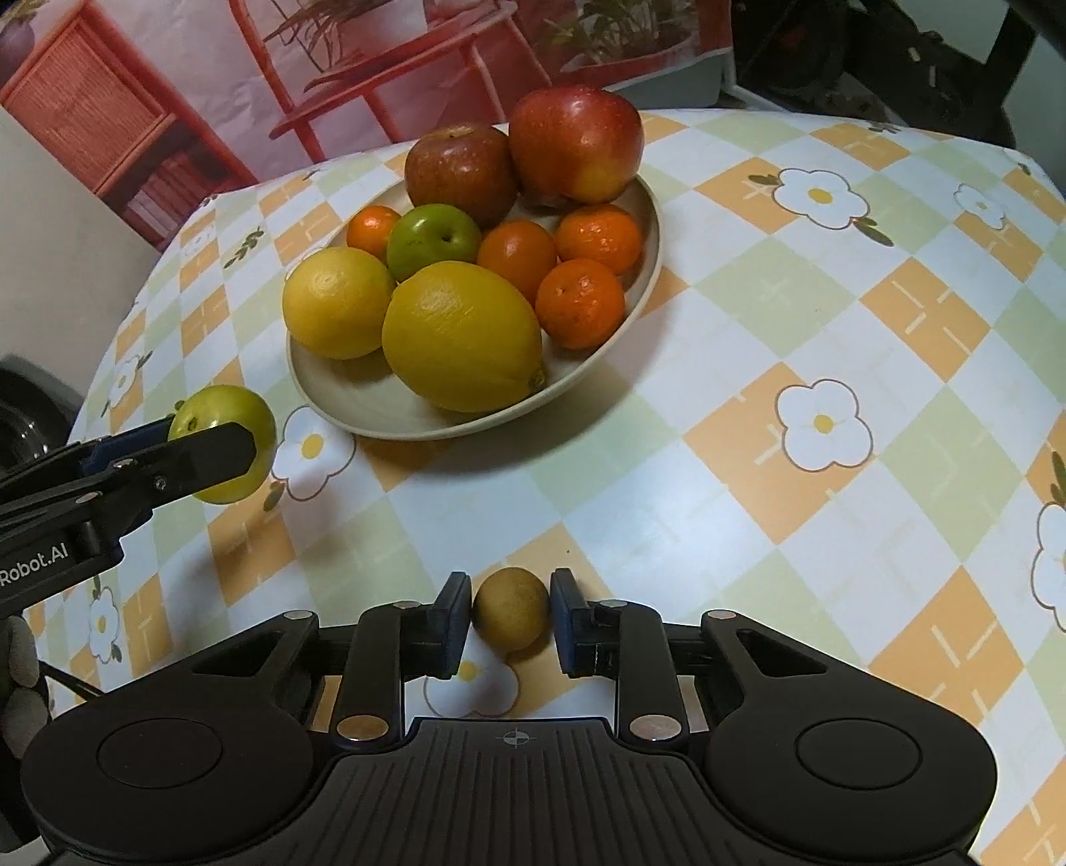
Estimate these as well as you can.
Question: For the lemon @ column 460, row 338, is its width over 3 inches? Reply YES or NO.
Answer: NO.

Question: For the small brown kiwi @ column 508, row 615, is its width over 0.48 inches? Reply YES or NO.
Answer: YES.

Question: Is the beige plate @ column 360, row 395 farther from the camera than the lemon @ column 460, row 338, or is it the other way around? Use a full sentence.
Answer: Comparing the lemon @ column 460, row 338 and the beige plate @ column 360, row 395, the more distant object is the beige plate.

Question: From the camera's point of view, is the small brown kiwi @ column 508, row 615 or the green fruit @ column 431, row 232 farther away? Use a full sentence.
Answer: Of the green fruit @ column 431, row 232 and the small brown kiwi @ column 508, row 615, the one sitting further away is the green fruit.

